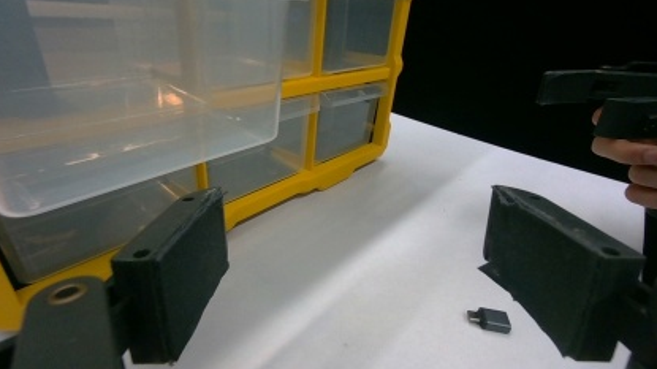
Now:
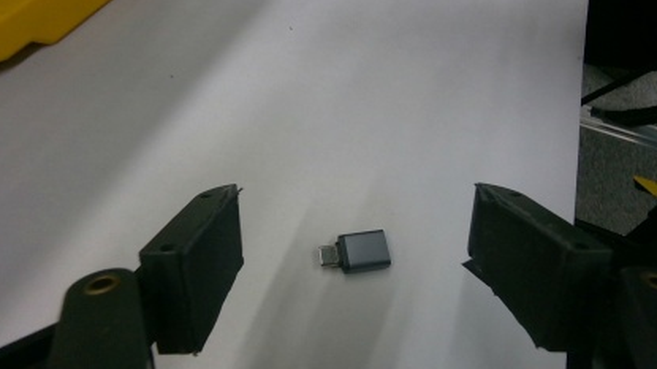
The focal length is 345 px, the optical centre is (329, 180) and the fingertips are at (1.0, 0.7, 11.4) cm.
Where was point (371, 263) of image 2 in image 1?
[498, 326]
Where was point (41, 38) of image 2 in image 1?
[320, 187]
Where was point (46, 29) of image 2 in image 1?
[325, 182]
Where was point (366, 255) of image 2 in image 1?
[496, 322]
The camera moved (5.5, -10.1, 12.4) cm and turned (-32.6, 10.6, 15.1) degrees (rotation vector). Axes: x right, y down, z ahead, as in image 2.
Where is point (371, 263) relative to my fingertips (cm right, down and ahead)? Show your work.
In image 1: (498, 326)
Lens distortion: small
Corrected for the turn = (498, 326) rotated by (32.6, -10.6, -15.1) degrees = (423, 84)
Disparity in y = 84 − 263 = -179 px
Pixels from centre = 84 − 180 = -96 px
Depth = (focal length × move down − pixels from centre × move ahead) / disparity = (345 × (-10.1) − (-96) × 12.4) / (-179) = (-3484.5 − (-1190.4)) / (-179) = -2294.1 / (-179) = 12.8 cm
Right of the camera = (x − centre x) × depth / focal length = (371 − 329) × 12.8 / 345 = 1.6 cm
Down from the camera = (y − centre y) × depth / focal length = (263 − 180) × 12.8 / 345 = 3.1 cm
Offset = (right, down, depth) − fingertips = (1.6, 3.1, 12.8) − (1.0, 0.7, 11.4) = (0.6, 2.4, 1.4) cm
Between the fingers? no
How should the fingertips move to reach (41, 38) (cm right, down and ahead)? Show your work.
In image 1: (320, 187)
Lens distortion: small
Corrected for the turn = (320, 187) rotated by (32.6, -10.6, -15.1) degrees = (220, -19)
Disparity in x = 220 − 41 = 179 px
Pixels from centre = 220 − 329 = -109 px
Depth = (focal length × move right − pixels from centre × move ahead) / disparity = (345 × 5.5 − (-109) × 12.4) / 179 = (1897.5 − (-1351.6)) / 179 = 3249.1 / 179 = 18.2 cm
Right of the camera ≈ -15.3 cm
Down from the camera ≈ -7.6 cm
Offset = (right, down, depth) − fingertips = (-15.3, -7.6, 18.2) − (1.0, 0.7, 11.4) = (-16.3, -8.3, 6.8) cm
Between the fingers? no
